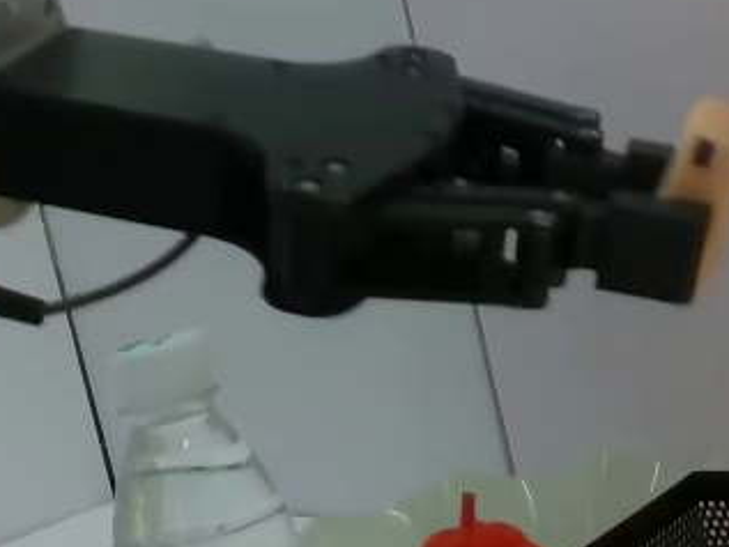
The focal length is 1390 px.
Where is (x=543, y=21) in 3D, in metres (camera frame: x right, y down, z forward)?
(0.079, -0.112, 0.626)

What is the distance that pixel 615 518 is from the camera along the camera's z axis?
24.21 inches

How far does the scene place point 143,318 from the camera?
0.94 m

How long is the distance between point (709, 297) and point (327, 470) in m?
0.30

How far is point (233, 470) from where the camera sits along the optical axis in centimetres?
43.3

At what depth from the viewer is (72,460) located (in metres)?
1.00

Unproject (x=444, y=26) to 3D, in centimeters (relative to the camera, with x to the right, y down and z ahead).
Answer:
(3.8, -11.8, 67.0)

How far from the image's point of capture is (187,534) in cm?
42.3

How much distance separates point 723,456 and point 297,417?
292 mm

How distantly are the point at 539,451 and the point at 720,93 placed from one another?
0.695ft

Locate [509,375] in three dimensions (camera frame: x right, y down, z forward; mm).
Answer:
(72, 51, 698)

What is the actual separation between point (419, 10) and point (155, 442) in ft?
1.06

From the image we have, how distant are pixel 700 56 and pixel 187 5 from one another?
0.34 meters

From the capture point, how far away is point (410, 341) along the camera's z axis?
2.444 ft

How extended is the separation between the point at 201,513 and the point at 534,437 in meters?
0.30

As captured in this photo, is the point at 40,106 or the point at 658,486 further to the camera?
the point at 658,486

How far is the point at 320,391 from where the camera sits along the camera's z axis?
0.81m

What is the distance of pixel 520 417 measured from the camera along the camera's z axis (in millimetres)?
699

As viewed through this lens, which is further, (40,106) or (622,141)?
(622,141)

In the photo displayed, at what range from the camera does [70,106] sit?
1.056 feet
